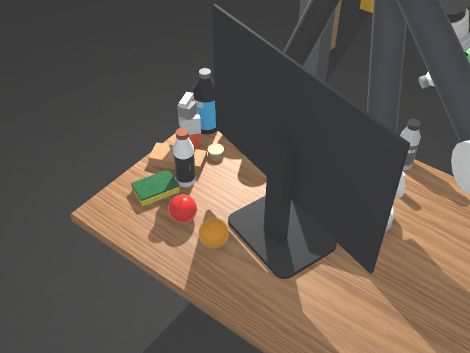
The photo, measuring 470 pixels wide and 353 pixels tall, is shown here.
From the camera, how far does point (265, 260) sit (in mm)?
1247

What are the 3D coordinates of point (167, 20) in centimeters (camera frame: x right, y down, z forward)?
(-40.5, -94.1, 344.2)

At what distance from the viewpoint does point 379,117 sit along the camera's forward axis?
1153mm

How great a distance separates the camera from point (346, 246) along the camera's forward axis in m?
1.10

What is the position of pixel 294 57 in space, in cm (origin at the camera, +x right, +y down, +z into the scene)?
(14.0, -28.0, 135.0)

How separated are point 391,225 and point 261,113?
0.42m

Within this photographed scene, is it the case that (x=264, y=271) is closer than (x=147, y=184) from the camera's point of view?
Yes

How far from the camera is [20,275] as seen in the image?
2.11m

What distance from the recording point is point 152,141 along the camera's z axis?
2648mm

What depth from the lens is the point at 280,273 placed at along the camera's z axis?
48.12 inches

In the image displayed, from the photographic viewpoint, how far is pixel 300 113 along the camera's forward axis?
104.1cm

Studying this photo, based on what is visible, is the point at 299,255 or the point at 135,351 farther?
the point at 135,351

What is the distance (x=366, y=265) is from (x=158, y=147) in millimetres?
655

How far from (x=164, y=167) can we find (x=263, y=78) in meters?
0.47

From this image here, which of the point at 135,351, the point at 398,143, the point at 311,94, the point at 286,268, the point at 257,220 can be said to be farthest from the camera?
the point at 135,351

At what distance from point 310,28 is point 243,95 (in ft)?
0.82

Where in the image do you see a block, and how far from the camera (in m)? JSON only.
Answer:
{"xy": [186, 100], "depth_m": 1.428}

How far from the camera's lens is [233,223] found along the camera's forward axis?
52.06 inches
